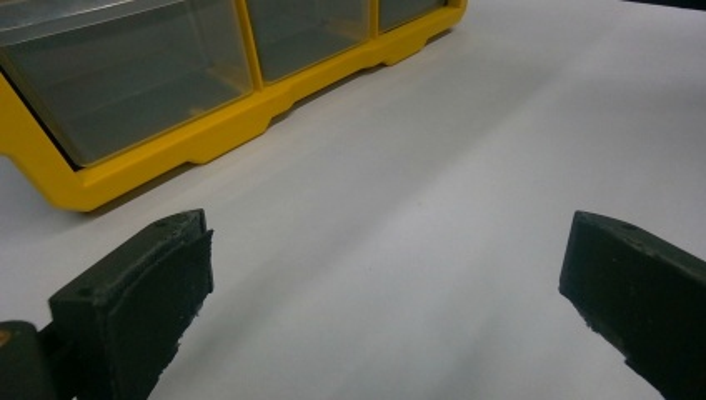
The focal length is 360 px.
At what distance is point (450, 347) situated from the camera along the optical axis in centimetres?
14.7

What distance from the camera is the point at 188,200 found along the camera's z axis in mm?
212

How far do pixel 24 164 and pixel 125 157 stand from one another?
0.147 ft

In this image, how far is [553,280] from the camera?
0.552 ft

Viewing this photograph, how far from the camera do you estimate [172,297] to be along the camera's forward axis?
7.0 centimetres

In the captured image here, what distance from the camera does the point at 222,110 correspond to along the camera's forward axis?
23.3 cm

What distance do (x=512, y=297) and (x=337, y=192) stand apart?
0.355 ft

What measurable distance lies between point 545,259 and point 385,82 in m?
0.199

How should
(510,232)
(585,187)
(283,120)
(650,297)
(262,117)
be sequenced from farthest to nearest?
(283,120), (262,117), (585,187), (510,232), (650,297)

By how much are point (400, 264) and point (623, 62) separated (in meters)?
0.308

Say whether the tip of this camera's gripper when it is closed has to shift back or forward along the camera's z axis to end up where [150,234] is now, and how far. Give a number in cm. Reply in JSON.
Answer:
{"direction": "back", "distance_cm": 4.1}

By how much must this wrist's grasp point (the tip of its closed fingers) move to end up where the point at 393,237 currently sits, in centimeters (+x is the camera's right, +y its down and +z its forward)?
(1.2, 1.2, 7.6)

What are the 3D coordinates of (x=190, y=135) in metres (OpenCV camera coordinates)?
(-0.097, -0.039, 0.216)

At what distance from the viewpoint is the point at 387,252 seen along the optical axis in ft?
0.598

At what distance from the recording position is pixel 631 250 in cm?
6.4

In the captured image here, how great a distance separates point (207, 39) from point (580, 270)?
21.4 cm

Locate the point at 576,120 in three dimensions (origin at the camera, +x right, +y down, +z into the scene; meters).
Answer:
(0.163, -0.058, 0.262)

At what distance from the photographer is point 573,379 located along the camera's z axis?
0.137 metres

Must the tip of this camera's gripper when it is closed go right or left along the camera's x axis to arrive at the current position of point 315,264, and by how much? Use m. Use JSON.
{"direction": "left", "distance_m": 0.028}

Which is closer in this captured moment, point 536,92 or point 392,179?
point 392,179

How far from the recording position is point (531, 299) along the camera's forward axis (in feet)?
0.530

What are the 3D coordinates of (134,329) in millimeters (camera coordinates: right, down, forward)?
(-36, 21, 59)

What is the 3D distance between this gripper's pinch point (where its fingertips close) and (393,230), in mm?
81

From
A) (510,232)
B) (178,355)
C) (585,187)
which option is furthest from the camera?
(585,187)

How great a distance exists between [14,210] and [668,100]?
45.4cm

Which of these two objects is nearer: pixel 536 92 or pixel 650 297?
pixel 650 297
